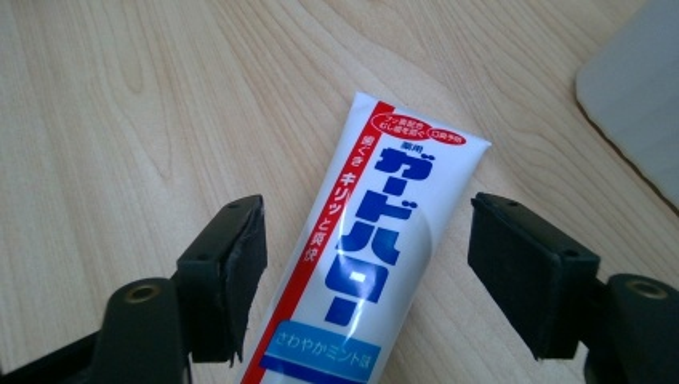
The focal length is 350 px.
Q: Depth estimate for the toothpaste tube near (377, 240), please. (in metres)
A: 0.115
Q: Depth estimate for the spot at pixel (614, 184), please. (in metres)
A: 0.153
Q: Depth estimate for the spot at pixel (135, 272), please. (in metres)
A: 0.139
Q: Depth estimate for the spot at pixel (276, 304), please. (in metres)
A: 0.109
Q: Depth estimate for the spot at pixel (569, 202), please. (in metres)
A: 0.150
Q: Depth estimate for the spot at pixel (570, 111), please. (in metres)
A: 0.164
